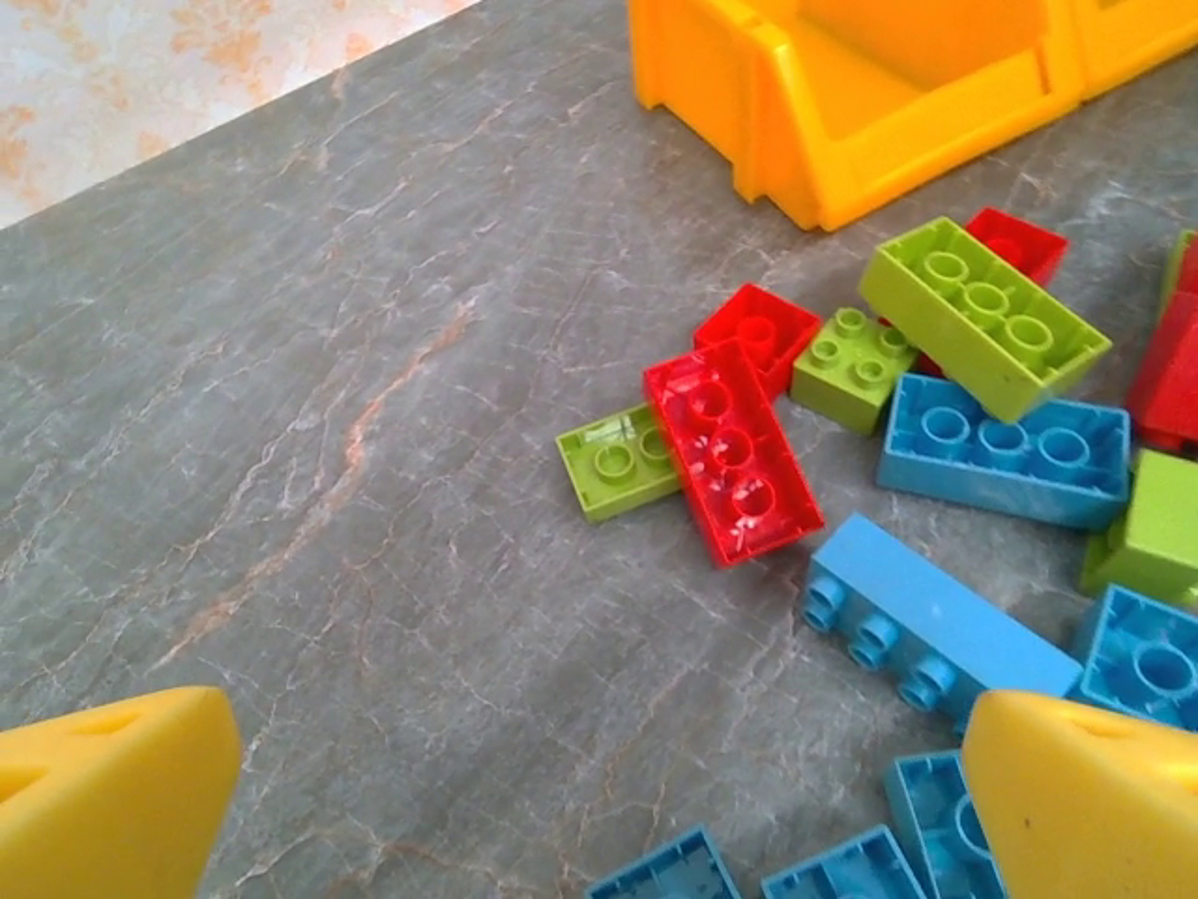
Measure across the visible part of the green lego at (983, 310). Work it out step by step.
Actual span ≈ 3.8 cm
Edges: (942, 366), (1014, 270)
Apparent span = √((1014 − 942)² + (366 − 270)²) = 120 px
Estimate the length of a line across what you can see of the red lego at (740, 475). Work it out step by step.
Actual span ≈ 6.3 cm
Edges: (687, 355), (772, 547)
Apparent span = √((772 − 687)² + (547 − 355)²) = 210 px
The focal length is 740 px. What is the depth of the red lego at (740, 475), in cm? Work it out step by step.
Depth = focal length × actual span ÷ apparent span = 740 × 6.3 ÷ 210 = 22.2 cm
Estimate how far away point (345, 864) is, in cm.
20.0
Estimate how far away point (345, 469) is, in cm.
27.6
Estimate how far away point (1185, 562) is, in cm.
18.0
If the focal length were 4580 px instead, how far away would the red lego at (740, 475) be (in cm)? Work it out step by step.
Depth = focal length × actual span ÷ apparent span = 4580 × 6.3 ÷ 210 = 137.4 cm
